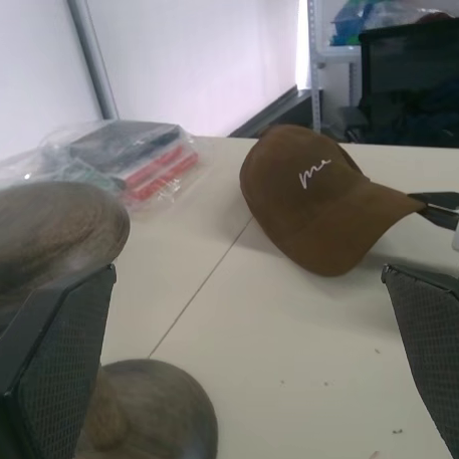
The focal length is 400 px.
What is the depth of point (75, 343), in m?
0.075
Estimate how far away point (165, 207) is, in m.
0.587
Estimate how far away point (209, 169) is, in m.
0.673
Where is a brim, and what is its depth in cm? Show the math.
Location: (349, 225)
Edge pixels: (298, 263), (402, 193)
Apparent size = sqrt((402 - 298)^2 + (263 - 193)^2) = 125 px
Actual size: about 12.6 cm
Distance from the camera = focal length * actual size / apparent size = 400 * 12.6 / 125 = 40.3 cm
